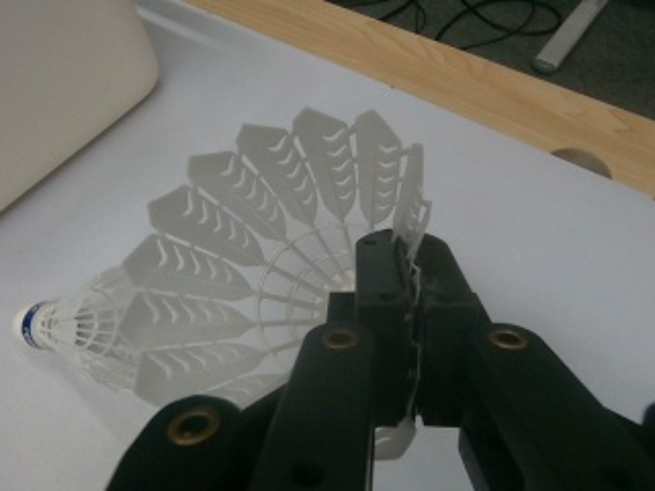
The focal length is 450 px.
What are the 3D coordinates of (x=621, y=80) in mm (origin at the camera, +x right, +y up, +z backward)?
(840, 472, -1216)

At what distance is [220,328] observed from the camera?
15.4 cm

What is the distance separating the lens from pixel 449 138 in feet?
1.044

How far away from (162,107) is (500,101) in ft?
0.897

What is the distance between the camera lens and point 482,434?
0.216 ft

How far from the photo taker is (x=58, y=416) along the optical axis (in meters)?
0.240

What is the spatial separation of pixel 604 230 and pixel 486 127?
10.9 centimetres

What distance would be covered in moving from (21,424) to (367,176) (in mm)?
224

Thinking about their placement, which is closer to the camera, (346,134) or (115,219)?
(346,134)

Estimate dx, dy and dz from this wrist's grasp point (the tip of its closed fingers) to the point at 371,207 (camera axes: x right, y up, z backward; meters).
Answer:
(0.001, 0.020, -0.052)

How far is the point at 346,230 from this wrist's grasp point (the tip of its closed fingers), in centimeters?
5.6

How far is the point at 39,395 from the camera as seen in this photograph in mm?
247

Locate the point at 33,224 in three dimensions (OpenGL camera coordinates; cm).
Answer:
(-19.5, 1.4, -30.7)

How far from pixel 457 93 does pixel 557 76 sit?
1095mm

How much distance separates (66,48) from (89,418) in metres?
0.219

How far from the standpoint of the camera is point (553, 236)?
0.272 metres

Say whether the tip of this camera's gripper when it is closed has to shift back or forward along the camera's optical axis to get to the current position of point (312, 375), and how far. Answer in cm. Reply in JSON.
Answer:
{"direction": "back", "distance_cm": 4.8}

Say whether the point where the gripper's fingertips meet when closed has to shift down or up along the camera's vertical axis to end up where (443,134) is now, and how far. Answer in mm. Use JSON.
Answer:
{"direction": "up", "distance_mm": 88}

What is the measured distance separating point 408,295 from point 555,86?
0.364 meters

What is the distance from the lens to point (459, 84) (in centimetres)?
37.5

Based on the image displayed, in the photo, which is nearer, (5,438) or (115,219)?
(5,438)

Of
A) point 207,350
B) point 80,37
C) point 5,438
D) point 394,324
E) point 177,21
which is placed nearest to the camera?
point 394,324

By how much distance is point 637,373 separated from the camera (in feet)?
0.746

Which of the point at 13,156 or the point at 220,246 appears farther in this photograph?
the point at 13,156

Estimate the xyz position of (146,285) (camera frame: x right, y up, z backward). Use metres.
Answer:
(-0.059, -0.013, -0.150)

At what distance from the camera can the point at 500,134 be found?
317 mm

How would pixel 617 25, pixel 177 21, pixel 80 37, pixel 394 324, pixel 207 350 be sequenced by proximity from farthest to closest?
pixel 617 25, pixel 177 21, pixel 80 37, pixel 207 350, pixel 394 324
